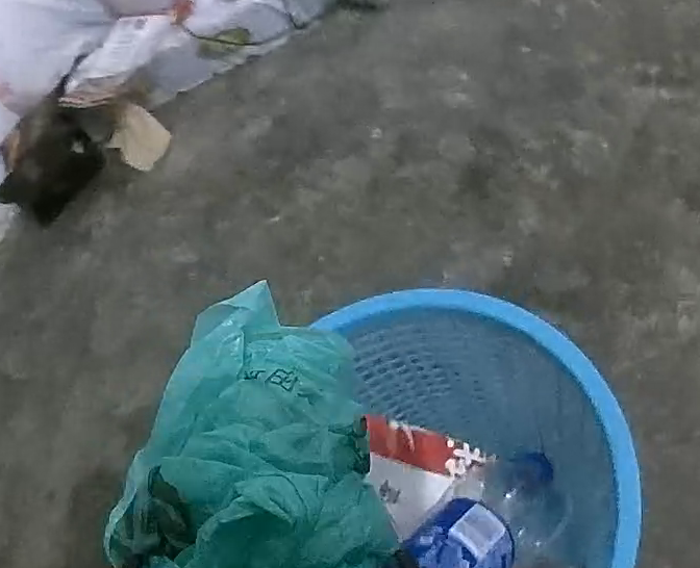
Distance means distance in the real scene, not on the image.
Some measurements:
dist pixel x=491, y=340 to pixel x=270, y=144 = 56.6 centimeters.
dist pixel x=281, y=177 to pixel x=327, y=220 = 11.2 centimeters.
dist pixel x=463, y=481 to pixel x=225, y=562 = 34.8 centimeters.
